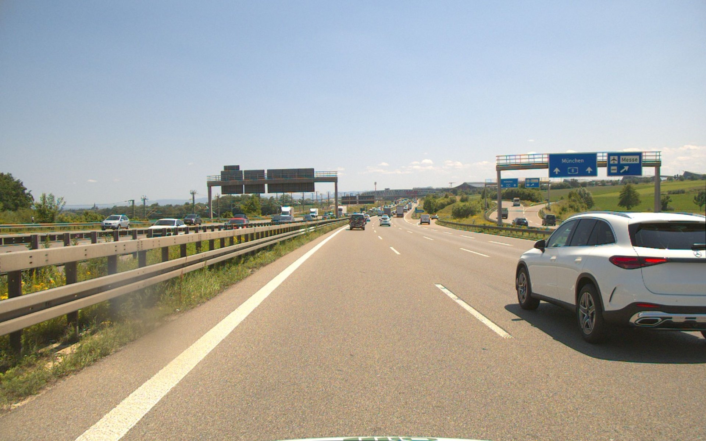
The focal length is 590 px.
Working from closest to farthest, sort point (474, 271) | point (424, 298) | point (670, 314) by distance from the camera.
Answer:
point (670, 314), point (424, 298), point (474, 271)

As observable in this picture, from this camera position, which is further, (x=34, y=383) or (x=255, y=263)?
(x=255, y=263)

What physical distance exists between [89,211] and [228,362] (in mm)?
76743

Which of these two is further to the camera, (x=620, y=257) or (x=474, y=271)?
(x=474, y=271)

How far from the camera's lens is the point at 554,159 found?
65751 millimetres

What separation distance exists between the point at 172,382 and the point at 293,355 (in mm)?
1552

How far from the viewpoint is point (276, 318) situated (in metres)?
9.20

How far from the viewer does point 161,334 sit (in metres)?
7.77

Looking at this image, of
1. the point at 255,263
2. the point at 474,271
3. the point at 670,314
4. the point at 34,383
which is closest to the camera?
the point at 34,383

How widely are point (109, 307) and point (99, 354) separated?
209 cm

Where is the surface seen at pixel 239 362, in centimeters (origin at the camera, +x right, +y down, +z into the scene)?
(-129, 150, 642)

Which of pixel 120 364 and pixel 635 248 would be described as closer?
pixel 120 364

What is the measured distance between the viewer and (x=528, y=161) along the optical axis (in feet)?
220

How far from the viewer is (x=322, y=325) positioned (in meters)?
8.70

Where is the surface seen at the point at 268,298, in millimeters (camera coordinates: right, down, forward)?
(-1746, 1505, 11529)

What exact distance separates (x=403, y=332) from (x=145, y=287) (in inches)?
160

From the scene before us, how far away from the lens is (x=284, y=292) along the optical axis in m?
12.5

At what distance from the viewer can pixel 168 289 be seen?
10870 mm

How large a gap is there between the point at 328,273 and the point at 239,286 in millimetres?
3879

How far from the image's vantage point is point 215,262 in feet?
46.4

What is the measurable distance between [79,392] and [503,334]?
5.30m

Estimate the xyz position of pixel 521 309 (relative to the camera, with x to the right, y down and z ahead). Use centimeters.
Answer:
(284, 155, 1037)

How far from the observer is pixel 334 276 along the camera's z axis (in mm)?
16064
